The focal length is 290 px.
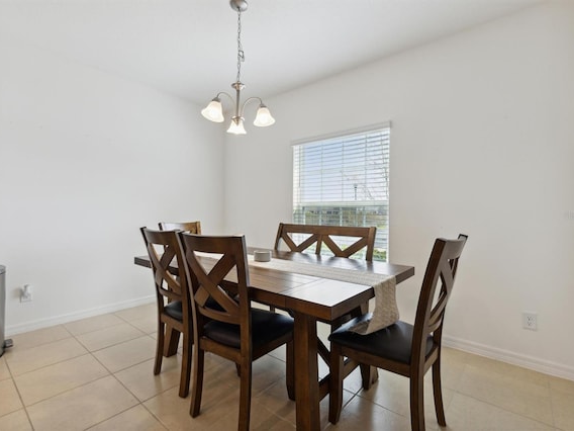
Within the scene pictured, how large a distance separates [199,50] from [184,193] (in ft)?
5.70

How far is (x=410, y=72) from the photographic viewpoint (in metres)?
2.61

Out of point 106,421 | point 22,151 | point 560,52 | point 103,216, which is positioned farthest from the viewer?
point 103,216

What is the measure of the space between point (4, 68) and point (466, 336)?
437 centimetres

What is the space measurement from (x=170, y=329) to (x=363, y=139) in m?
2.37

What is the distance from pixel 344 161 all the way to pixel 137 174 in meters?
2.29

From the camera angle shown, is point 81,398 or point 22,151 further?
point 22,151

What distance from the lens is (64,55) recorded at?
266cm

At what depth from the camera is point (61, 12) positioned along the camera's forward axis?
2101 millimetres

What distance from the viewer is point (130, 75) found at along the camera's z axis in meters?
3.07

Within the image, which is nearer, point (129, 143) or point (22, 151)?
point (22, 151)

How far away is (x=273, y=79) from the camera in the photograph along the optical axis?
3.19m

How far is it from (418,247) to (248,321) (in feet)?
5.99

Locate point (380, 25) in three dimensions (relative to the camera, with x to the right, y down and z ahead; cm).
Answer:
(72, -147, 230)

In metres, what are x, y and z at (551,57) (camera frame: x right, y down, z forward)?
(1.77, -1.06, 2.04)

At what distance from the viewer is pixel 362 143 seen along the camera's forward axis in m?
2.93

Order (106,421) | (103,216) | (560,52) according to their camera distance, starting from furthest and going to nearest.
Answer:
(103,216) > (560,52) > (106,421)

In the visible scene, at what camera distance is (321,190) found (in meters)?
3.25

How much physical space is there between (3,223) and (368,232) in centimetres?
299

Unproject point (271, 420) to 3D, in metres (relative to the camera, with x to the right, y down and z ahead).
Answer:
(-0.08, 1.04, 1.50)

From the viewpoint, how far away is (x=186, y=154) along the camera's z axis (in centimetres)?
376

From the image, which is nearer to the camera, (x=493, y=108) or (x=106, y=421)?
(x=106, y=421)

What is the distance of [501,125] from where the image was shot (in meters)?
2.20
